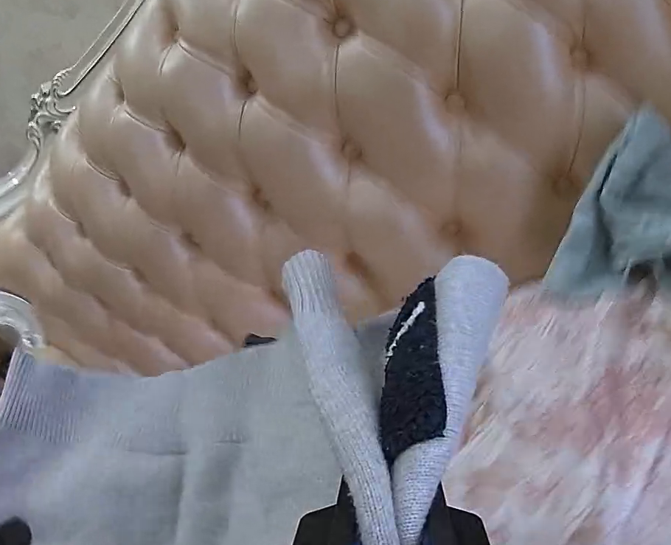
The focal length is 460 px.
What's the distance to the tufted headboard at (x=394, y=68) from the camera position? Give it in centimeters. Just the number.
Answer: 43.5
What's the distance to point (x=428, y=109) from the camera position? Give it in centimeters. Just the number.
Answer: 44.7
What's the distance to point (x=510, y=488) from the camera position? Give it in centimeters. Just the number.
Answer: 25.7
